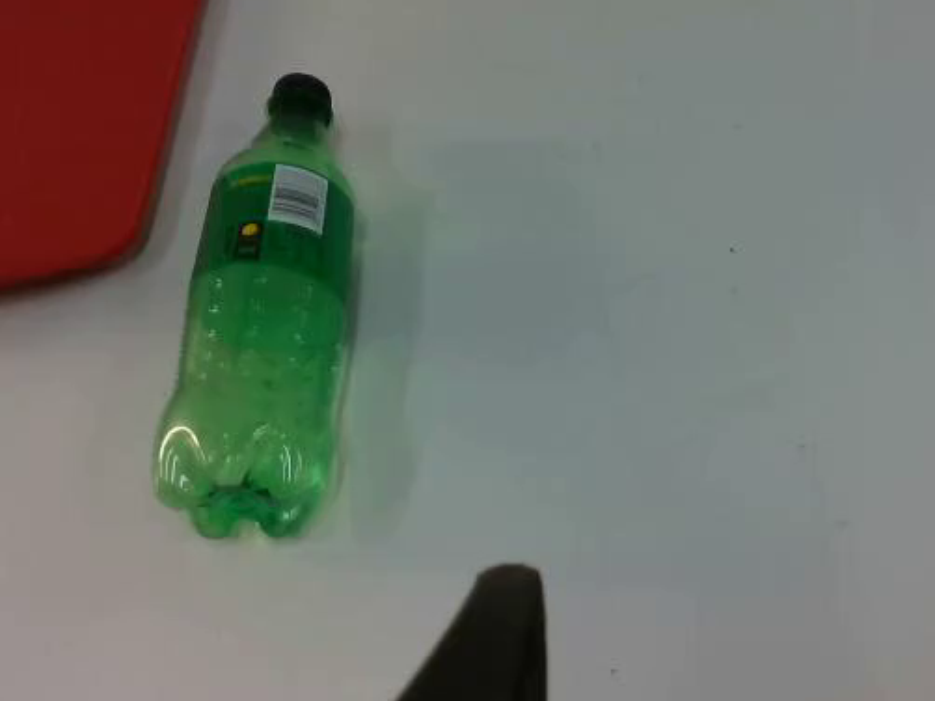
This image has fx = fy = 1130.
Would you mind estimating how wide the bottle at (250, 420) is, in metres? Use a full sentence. The real width of the bottle at (250, 420) is roughly 0.062 metres.
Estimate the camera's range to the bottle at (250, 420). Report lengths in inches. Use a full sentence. The estimated depth of the bottle at (250, 420) from the camera is 16.7 inches.
